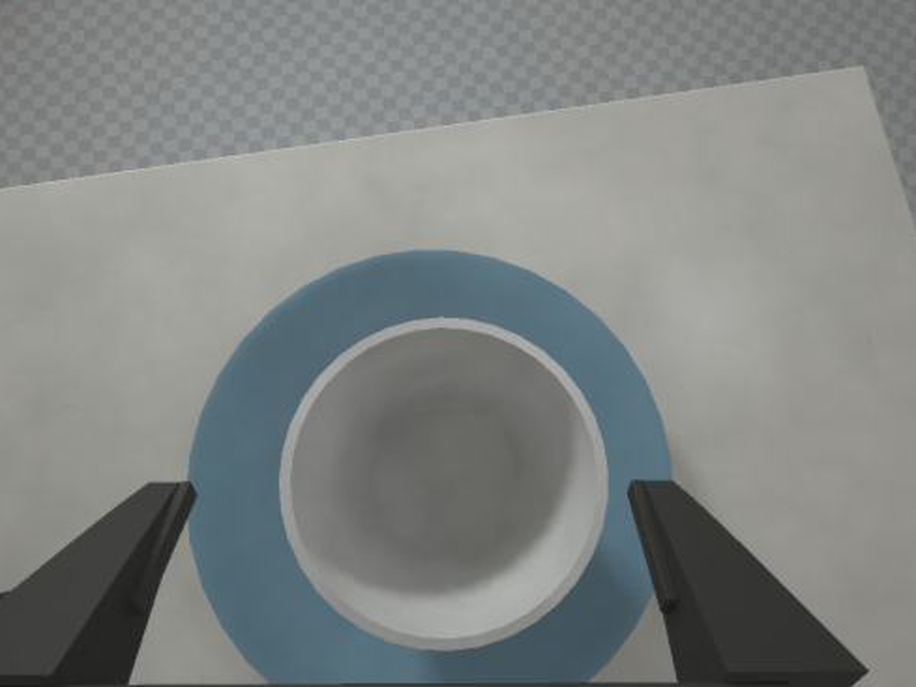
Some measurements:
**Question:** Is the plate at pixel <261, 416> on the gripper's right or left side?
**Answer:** I'd say left.

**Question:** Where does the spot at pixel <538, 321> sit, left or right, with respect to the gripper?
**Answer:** My answer: right.

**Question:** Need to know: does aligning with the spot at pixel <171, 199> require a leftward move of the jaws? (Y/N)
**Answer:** Y

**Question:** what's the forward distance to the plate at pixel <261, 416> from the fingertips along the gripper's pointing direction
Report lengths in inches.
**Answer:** Roughly 3.3 in.

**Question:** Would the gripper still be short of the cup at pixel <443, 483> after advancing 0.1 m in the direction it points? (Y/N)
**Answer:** N

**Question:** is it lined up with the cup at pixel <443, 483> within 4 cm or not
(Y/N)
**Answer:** N

